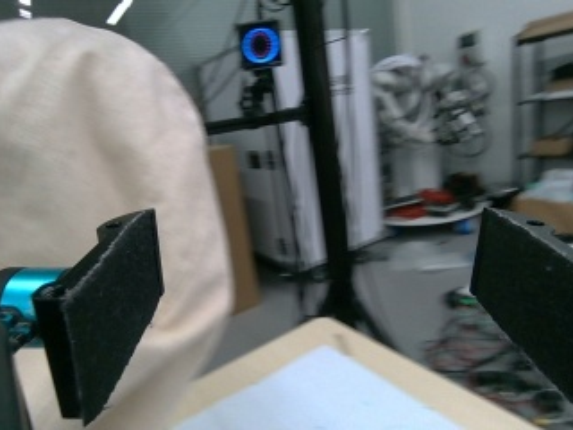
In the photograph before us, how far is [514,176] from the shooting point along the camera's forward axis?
10.062 ft

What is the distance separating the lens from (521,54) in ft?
9.72

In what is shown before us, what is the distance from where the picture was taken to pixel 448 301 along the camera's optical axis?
6.535ft

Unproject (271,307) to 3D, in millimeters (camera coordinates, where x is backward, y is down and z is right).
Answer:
(-2113, 500, -85)

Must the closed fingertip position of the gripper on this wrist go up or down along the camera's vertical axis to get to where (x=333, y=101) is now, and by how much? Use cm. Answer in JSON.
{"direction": "up", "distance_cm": 39.8}

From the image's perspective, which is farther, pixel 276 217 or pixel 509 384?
pixel 276 217

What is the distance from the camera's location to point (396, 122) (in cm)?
271.6

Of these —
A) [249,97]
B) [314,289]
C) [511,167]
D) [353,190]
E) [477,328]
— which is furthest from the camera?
[511,167]

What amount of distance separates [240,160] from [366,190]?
2.681 ft

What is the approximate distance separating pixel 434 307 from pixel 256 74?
1439 millimetres

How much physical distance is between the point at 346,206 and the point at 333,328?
0.82m

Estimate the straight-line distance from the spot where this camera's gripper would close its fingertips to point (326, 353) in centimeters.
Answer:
53.6

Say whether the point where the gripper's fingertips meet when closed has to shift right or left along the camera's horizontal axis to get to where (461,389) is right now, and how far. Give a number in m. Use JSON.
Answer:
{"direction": "right", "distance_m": 0.223}

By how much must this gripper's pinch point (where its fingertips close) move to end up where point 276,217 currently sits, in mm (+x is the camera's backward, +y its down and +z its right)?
(-2226, 10, -67)

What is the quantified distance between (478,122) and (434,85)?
455 millimetres

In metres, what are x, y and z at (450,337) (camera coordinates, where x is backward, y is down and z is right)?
(-1.672, 0.522, 0.696)

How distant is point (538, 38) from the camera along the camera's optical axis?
267.7 centimetres

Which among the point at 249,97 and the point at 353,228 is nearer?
the point at 249,97

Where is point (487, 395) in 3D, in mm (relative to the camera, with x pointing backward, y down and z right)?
(-1350, 619, 691)

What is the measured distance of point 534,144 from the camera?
287.0cm

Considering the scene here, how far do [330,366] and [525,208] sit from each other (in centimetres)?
236.7

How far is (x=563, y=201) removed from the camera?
91.10 inches

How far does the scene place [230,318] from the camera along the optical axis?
2068mm

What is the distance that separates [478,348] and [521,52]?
2448 millimetres

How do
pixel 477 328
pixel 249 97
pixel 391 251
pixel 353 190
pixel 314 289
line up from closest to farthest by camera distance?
1. pixel 249 97
2. pixel 477 328
3. pixel 314 289
4. pixel 353 190
5. pixel 391 251

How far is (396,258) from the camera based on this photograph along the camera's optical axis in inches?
102.58

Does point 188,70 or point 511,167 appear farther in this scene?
point 511,167
